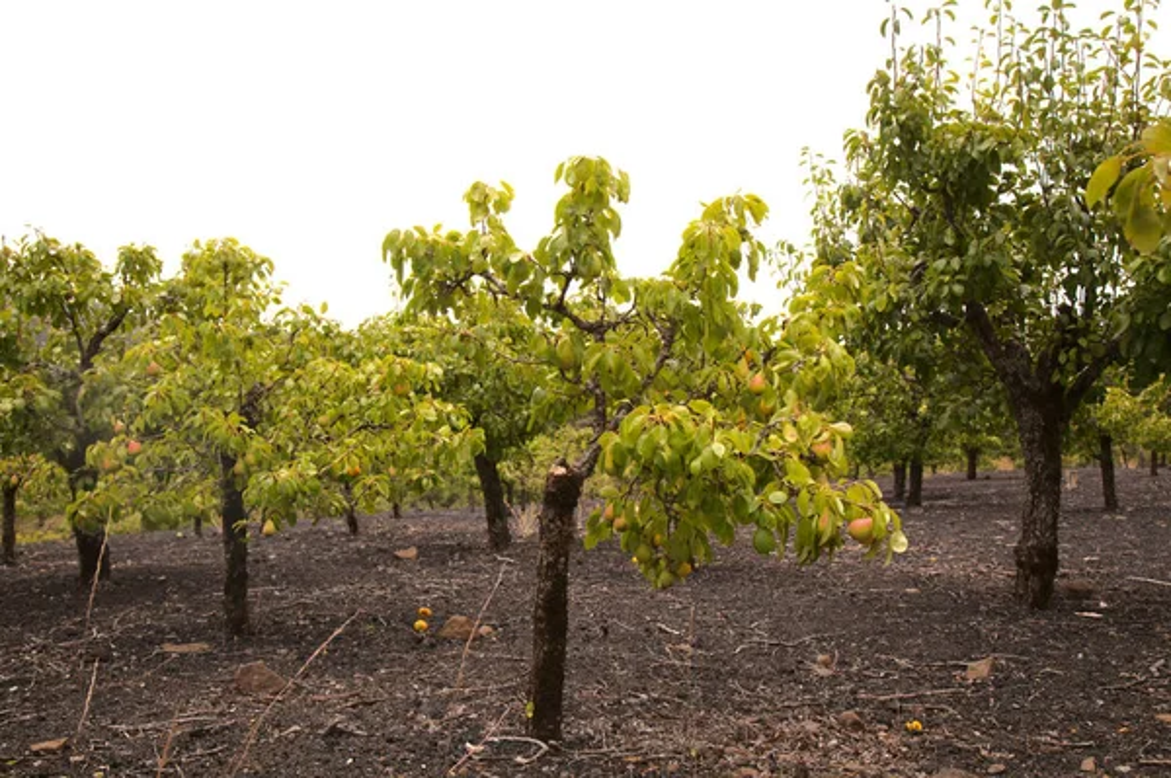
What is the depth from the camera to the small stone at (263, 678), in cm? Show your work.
Edges: (234, 679), (285, 679)
Actual span across the view ≈ 36.4 cm
Apparent span = 285 - 234 = 51 px
Focal length ≈ 890 px
Distance = focal length · actual span / apparent span = 890 · 36.4 / 51 = 635.2 cm
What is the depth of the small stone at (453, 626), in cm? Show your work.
Edges: (439, 628), (472, 628)
Actual span across the view ≈ 29.2 cm
Apparent span = 472 - 439 = 33 px
Distance = focal length · actual span / apparent span = 890 · 29.2 / 33 = 787.5 cm
